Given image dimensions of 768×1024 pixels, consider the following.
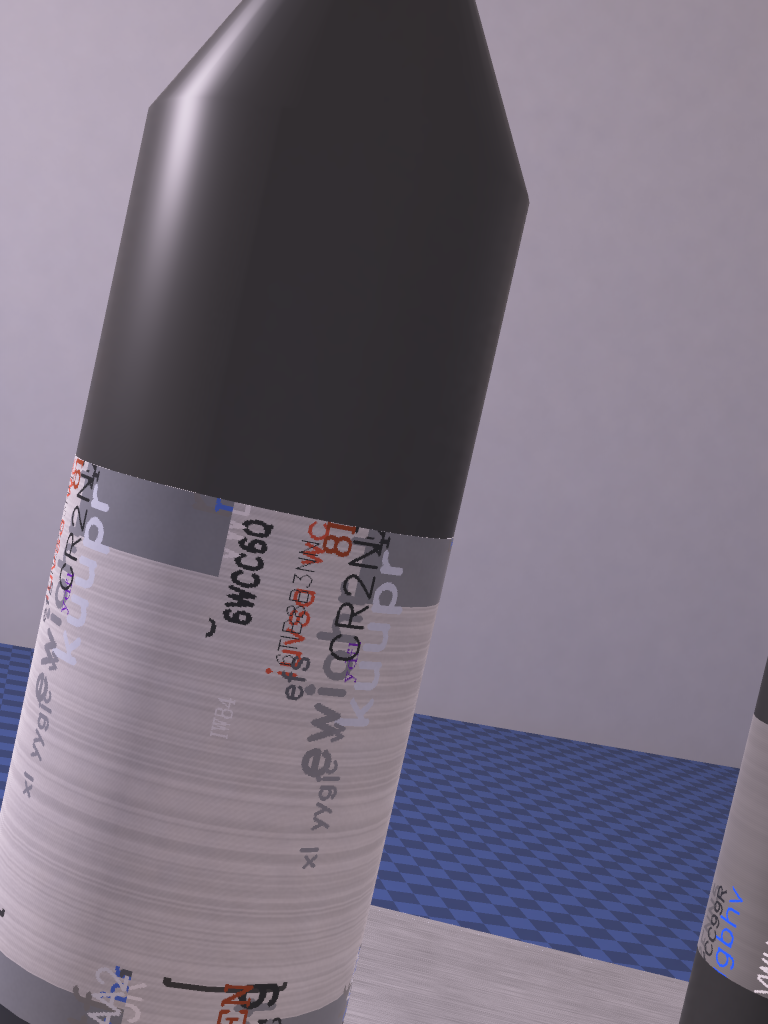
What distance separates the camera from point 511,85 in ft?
9.14

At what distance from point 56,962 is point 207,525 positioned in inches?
3.76

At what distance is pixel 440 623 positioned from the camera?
9.445ft

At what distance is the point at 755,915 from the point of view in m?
0.39

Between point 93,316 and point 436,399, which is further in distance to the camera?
point 93,316

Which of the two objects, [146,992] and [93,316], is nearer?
[146,992]

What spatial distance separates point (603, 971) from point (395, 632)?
0.26 m

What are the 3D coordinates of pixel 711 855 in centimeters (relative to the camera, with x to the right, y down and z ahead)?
(55.9, 58.6, 225.8)

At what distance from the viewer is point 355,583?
0.885ft

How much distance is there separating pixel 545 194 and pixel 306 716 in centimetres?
268.4

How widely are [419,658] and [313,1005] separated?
78 millimetres

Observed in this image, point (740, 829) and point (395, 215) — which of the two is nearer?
point (395, 215)

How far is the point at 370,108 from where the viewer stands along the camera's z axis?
0.26 metres

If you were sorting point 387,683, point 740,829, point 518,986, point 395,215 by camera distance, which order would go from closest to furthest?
point 395,215, point 387,683, point 740,829, point 518,986

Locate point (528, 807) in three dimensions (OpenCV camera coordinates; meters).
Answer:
(0.252, 0.514, 2.305)

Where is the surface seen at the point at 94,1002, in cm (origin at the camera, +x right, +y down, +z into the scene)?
(-5.9, 9.9, 26.8)

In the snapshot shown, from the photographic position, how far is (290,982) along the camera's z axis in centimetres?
27.8

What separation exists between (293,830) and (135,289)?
116 millimetres

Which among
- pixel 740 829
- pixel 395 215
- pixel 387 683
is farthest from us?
pixel 740 829

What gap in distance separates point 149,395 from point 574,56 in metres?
2.75

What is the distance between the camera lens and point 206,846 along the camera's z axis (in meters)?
0.27

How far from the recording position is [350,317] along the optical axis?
0.26 m

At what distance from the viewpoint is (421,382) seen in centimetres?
27.1
